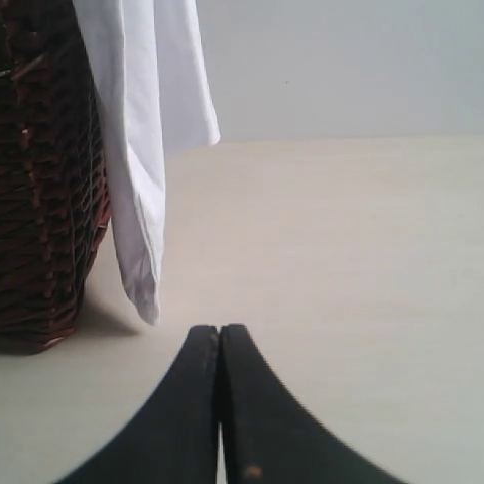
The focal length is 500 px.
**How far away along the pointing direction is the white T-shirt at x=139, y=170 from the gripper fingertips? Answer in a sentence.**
For the fingertips to be even with the white T-shirt at x=139, y=170, the arm must advance 20.1 cm.

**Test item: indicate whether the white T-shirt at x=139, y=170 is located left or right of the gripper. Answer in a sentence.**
Relative to the end effector, the white T-shirt at x=139, y=170 falls on the left.

